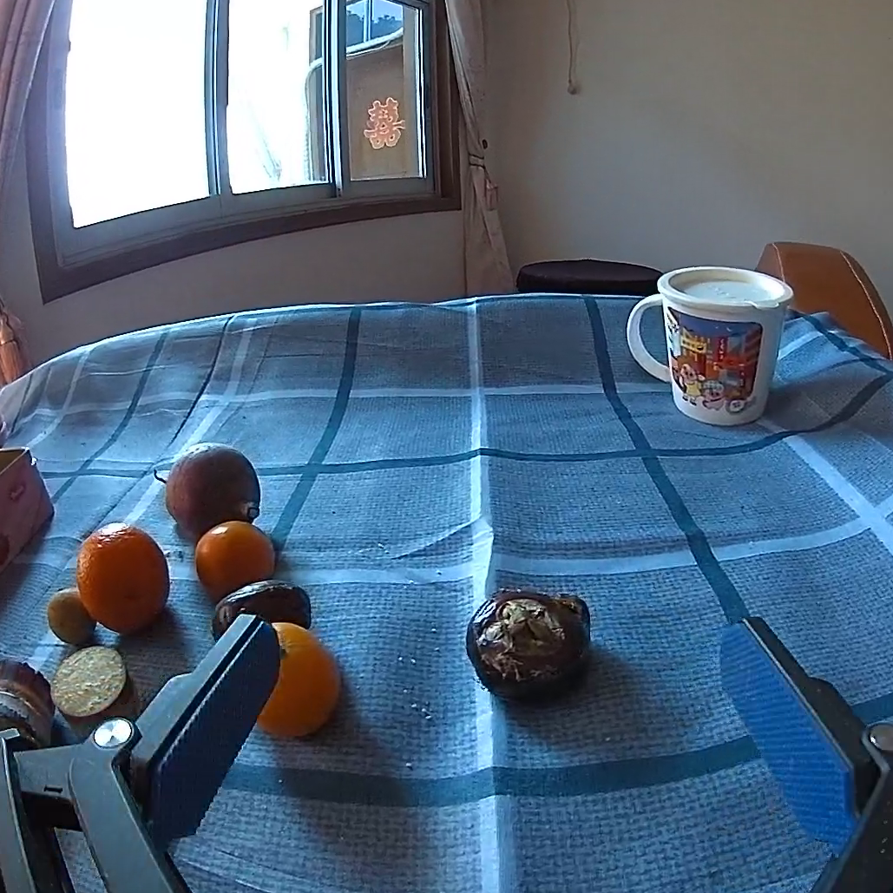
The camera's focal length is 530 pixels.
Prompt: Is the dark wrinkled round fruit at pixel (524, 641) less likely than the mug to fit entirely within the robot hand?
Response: no

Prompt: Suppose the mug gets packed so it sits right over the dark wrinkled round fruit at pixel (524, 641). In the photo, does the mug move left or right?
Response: left

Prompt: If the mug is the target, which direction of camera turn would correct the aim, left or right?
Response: right

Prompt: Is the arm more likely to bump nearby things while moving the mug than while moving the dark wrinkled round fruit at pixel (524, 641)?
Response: yes

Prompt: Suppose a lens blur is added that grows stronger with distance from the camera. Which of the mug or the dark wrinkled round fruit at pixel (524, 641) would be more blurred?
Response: the mug

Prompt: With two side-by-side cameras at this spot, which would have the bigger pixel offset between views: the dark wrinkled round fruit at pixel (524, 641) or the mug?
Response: the dark wrinkled round fruit

